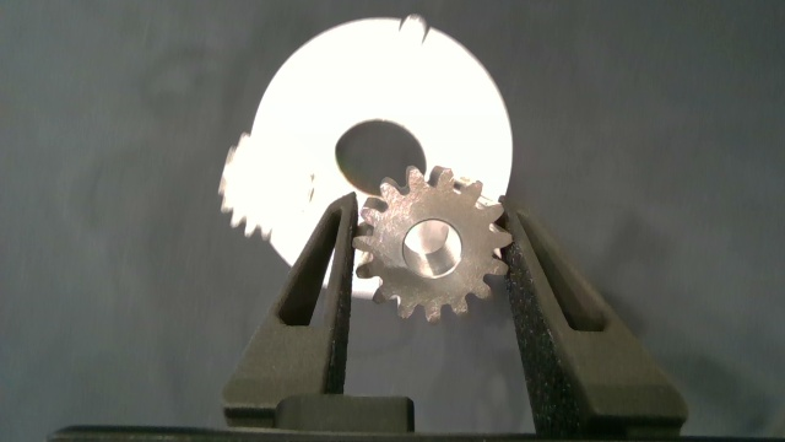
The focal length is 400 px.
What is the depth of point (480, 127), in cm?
21.5
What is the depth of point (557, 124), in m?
0.225
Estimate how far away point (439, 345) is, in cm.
22.5
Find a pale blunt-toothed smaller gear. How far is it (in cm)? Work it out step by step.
Location: (418, 243)
Edges: (422, 305), (444, 168)
Size in the image = √((444 − 422)² + (305 − 168)²) = 139 px
Real size ≈ 3.7 cm
Distance = focal length × real size ÷ size in the image = 400 × 3.7 ÷ 139 = 10.6 cm
